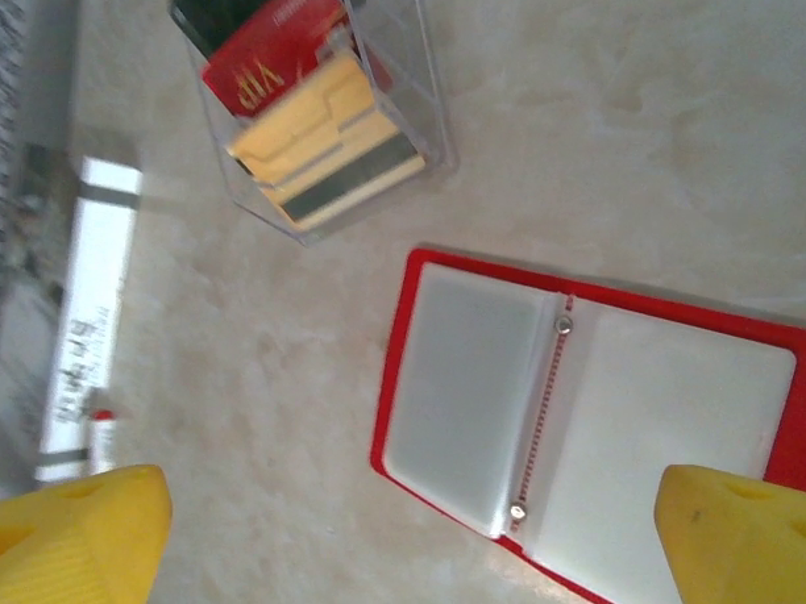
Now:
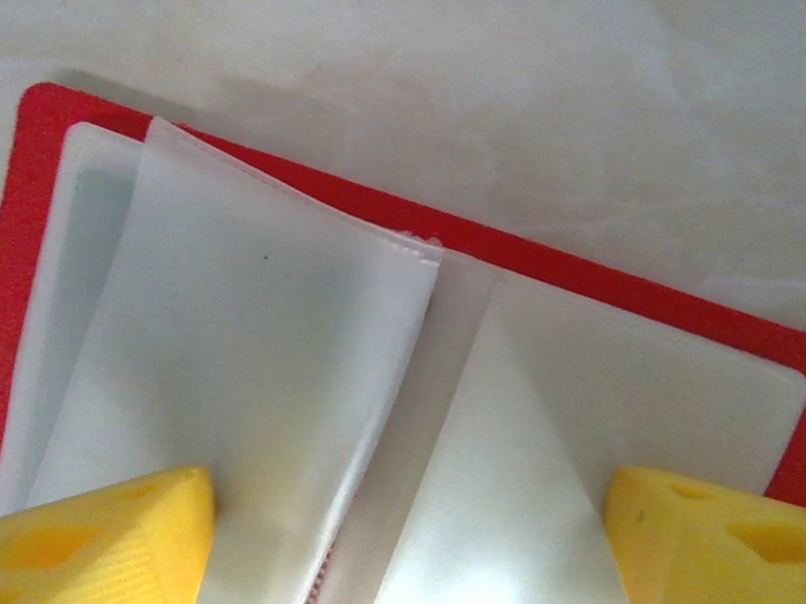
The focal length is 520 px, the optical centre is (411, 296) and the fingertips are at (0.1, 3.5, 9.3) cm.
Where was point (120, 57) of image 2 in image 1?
[441, 233]
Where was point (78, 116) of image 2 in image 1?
[425, 261]
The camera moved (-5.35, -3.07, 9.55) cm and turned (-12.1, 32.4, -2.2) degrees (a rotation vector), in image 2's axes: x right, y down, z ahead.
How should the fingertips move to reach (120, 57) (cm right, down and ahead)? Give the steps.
In image 1: (441, 233)
Lens distortion: small, but the point shifts too little to triangulate reliably
Depth by eye ≈ 9.6 cm
Right of the camera = (x - centre x) × depth / focal length = (120 - 411) × 9.6 / 520 = -5.4 cm
Down from the camera = (y - centre y) × depth / focal length = (57 - 296) × 9.6 / 520 = -4.4 cm
Offset = (right, down, depth) - fingertips = (-5.4, -4.4, 9.6) - (0.1, 3.5, 9.3) = (-5.5, -7.9, 0.3) cm
Would closing now pinch that exact spot? no
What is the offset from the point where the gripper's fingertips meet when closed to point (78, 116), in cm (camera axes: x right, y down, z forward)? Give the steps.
In image 1: (425, 261)
Lens distortion: small, but the point shifts too little to triangulate reliably
Depth by eye ≈ 9.5 cm
Right of the camera = (x - centre x) × depth / focal length = (78 - 411) × 9.5 / 520 = -6.1 cm
Down from the camera = (y - centre y) × depth / focal length = (116 - 296) × 9.5 / 520 = -3.3 cm
Offset = (right, down, depth) - fingertips = (-6.1, -3.3, 9.5) - (0.1, 3.5, 9.3) = (-6.2, -6.8, 0.2) cm
Would closing now pinch that exact spot? no
